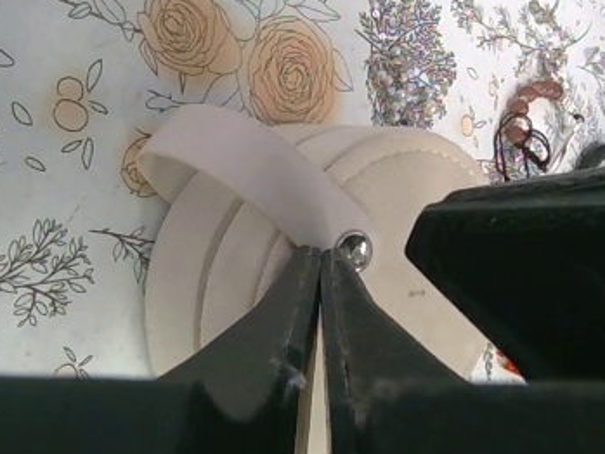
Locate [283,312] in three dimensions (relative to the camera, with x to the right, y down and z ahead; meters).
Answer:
(-0.003, 0.013, 0.107)

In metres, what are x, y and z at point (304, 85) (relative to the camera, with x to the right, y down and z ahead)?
(0.001, -0.046, 0.218)

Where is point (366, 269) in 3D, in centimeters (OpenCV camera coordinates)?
(1.5, 1.0, 15.9)

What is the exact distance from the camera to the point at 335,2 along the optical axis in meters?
0.224

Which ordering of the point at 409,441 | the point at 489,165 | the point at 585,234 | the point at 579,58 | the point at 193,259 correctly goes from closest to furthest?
the point at 409,441
the point at 585,234
the point at 193,259
the point at 489,165
the point at 579,58

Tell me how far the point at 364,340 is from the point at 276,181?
0.057 m

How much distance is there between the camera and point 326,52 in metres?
0.223

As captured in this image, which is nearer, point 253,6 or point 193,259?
point 193,259

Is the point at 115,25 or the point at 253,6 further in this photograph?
the point at 253,6

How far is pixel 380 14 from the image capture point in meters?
0.240

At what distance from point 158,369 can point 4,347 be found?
41mm

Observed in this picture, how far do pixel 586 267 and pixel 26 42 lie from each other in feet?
0.434

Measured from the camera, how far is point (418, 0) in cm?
25.4

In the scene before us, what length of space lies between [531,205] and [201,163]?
71mm

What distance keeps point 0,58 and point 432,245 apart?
107mm

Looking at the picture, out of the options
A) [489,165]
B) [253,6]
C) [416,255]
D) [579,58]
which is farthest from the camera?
[579,58]

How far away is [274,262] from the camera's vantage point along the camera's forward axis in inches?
5.92

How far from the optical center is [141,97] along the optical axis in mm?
179

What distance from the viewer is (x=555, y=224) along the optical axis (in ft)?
0.334

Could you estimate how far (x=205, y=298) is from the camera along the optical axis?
16.3 centimetres

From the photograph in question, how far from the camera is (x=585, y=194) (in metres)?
0.103

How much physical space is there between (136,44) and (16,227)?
0.056m

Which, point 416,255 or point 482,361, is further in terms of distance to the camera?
point 482,361
